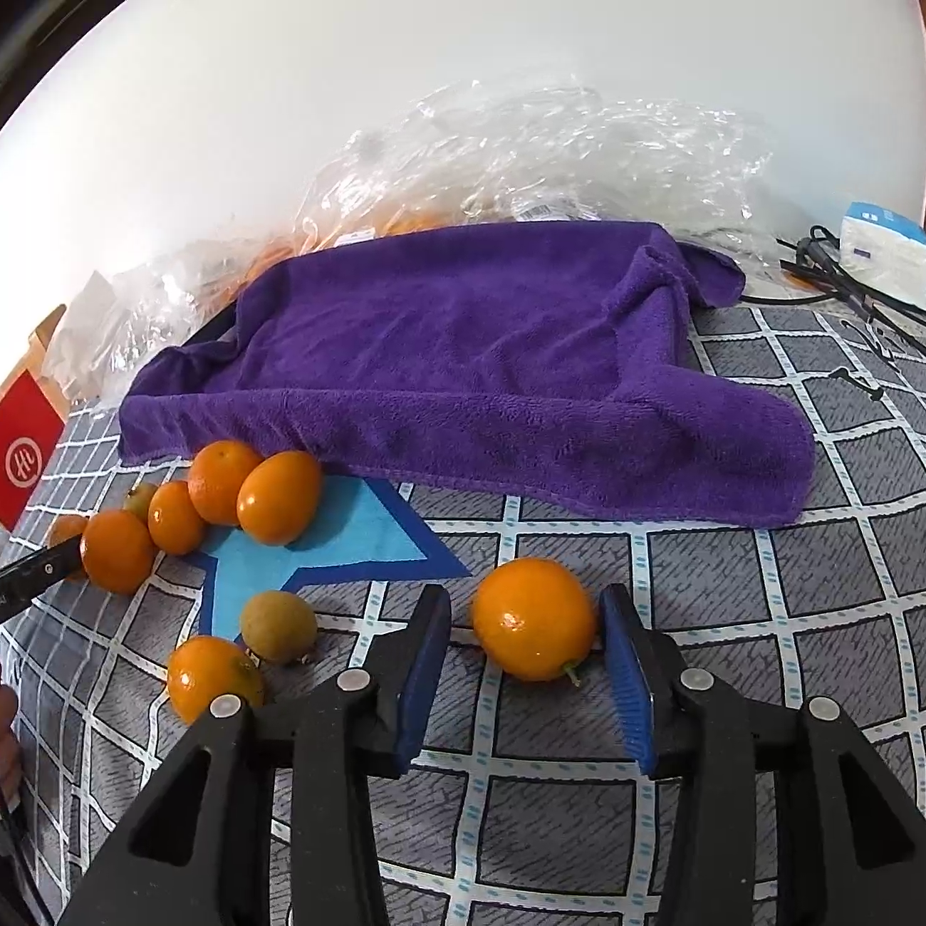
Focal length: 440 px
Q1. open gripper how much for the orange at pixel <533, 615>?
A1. 2.9 cm

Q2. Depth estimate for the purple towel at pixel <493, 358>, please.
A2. 20.0 cm

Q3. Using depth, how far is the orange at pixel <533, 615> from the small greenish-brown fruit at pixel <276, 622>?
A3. 8.0 cm

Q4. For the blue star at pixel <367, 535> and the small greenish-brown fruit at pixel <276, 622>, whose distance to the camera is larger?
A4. The blue star

